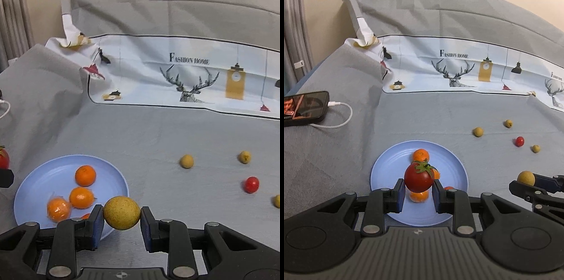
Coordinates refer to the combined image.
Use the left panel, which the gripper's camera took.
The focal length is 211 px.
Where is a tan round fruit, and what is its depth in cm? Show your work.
Position in the image: (122, 212)
Edges: (109, 225), (133, 200)
Apparent size = √((133 - 109)² + (225 - 200)²) = 35 px
Real size ≈ 2.2 cm
Distance from the camera = focal length · real size / apparent size = 211 · 2.2 / 35 = 13.3 cm
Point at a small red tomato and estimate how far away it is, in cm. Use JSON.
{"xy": [251, 184], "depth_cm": 34.1}
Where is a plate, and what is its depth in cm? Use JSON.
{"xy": [32, 186], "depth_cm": 36.6}
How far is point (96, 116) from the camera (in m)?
0.559
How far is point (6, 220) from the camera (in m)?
0.305
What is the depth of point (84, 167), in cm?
37.9
